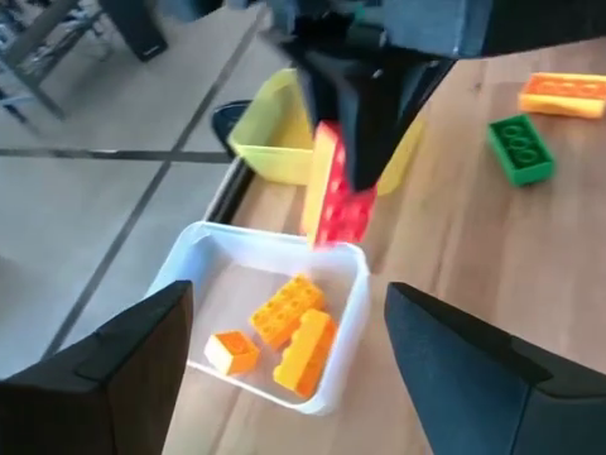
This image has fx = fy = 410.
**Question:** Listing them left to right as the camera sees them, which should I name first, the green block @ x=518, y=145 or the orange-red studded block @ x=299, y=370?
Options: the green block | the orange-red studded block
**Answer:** the orange-red studded block

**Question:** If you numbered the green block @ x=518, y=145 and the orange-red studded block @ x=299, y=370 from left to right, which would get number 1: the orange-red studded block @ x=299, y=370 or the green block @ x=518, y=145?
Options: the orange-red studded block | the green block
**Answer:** the orange-red studded block

